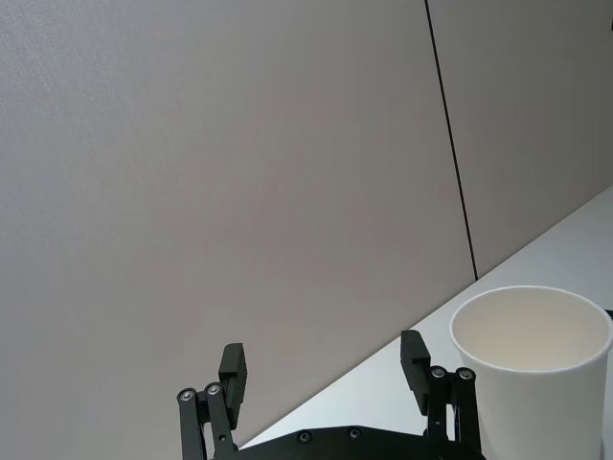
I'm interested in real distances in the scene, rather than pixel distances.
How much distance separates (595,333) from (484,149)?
0.31 metres

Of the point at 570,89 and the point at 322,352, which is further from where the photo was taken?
the point at 570,89

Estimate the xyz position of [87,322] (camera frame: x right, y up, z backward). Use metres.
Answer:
(-0.168, -0.075, -0.284)

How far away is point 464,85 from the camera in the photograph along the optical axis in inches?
17.92

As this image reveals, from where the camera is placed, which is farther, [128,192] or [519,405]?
[128,192]

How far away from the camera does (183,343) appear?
0.32 meters

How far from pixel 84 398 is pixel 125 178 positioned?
0.17m

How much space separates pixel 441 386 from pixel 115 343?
25.5 centimetres

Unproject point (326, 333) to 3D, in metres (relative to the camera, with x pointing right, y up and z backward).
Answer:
(0.019, -0.114, -0.396)

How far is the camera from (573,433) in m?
0.21

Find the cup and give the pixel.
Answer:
(532, 375)

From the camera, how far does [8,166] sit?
250mm

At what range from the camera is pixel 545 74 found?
532mm

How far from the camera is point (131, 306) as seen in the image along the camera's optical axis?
29.9cm

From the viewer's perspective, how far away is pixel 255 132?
1.092ft

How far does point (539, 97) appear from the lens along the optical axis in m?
0.53

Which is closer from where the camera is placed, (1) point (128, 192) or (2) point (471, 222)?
(1) point (128, 192)

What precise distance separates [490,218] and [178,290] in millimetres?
411
